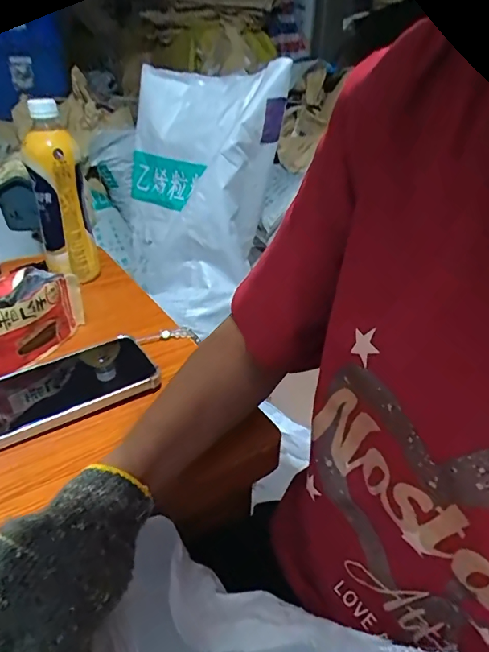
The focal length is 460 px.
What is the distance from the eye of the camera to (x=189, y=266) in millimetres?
1063

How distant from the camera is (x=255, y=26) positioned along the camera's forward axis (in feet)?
8.195

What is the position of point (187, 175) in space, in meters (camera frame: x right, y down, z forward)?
(-0.128, -0.340, 1.037)

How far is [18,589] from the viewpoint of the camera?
0.638ft

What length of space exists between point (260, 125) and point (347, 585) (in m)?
0.814

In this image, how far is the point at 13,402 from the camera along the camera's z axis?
0.446 m

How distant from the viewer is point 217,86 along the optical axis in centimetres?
99.5

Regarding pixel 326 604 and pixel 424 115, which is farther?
pixel 326 604

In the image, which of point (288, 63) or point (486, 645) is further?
point (288, 63)

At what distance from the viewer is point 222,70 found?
2274 millimetres

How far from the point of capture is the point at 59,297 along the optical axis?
0.462 metres

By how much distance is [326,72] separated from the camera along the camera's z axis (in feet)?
7.650

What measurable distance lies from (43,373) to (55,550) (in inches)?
11.07

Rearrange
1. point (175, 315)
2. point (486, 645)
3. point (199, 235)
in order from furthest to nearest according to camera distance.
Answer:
point (175, 315), point (199, 235), point (486, 645)

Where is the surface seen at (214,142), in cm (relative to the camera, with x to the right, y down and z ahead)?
(-6.2, -37.6, 94.1)

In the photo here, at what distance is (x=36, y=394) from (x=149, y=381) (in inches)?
5.44

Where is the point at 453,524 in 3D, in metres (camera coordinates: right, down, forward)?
(0.094, 0.089, 0.207)

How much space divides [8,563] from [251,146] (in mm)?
883

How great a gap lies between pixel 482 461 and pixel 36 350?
1.326ft

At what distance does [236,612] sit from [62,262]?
43.8 cm

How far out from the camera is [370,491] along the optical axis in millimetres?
252

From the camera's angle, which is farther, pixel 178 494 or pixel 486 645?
pixel 178 494

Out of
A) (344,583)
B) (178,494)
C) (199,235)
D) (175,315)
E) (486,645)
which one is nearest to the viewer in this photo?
(486,645)
